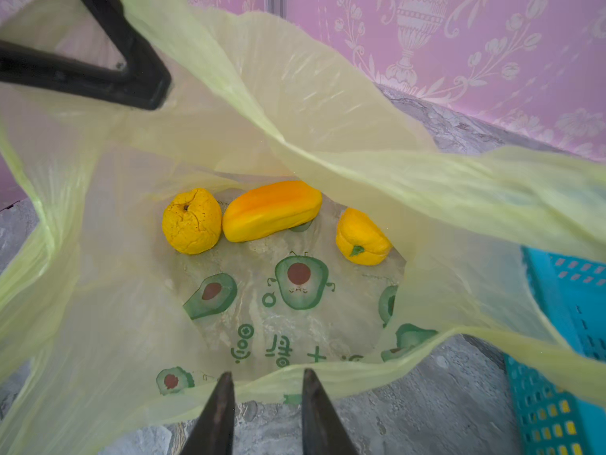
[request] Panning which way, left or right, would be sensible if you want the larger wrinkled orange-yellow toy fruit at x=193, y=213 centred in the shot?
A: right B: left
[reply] B: left
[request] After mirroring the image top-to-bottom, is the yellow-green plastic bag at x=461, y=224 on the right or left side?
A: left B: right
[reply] B: right
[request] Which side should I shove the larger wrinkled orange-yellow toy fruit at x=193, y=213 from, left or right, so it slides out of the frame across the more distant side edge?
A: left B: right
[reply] A: left
